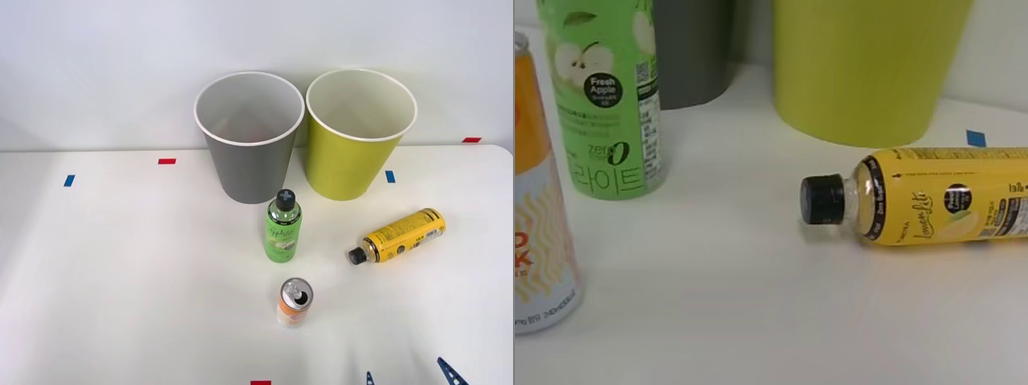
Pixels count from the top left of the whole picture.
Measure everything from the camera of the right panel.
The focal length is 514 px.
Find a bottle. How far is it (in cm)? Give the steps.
Pixel: (594, 40)
Edge pixels: (543, 30), (651, 9)
Size in the image = √((651 − 543)² + (30 − 9)²) = 110 px
Physical size ≈ 6.0 cm
Distance from the camera = focal length × physical size / size in the image = 514 × 6.0 / 110 = 28.0 cm
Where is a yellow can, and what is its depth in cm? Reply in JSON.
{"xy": [959, 195], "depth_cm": 31.9}
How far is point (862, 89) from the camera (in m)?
0.431
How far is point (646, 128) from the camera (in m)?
0.332
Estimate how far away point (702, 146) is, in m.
0.427
